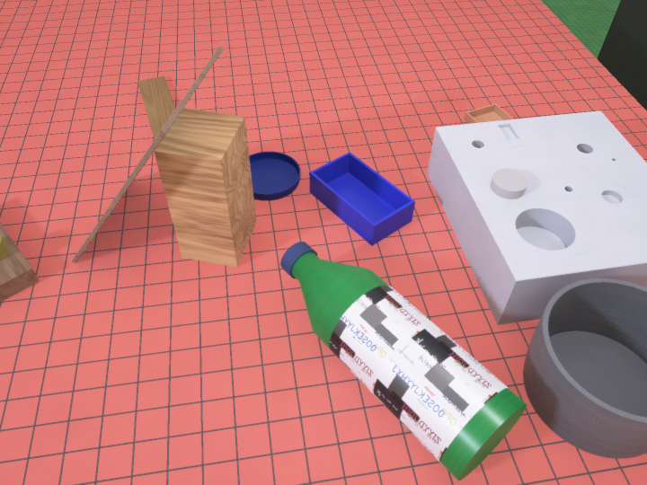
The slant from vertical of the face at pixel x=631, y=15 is 0°.
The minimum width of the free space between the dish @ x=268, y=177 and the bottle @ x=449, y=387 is 4 in.
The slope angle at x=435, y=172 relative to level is 90°.
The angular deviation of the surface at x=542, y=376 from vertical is 2°.
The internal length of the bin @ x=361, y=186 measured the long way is 4 in.
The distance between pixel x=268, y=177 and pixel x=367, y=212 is 5 in.
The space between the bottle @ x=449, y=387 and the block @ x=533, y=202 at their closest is 3 in.
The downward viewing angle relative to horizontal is 48°.
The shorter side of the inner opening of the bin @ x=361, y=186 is 2 in.
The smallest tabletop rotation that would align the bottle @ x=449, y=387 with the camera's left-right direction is 50°.
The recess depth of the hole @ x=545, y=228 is 1 in.
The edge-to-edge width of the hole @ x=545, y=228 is 2 in.
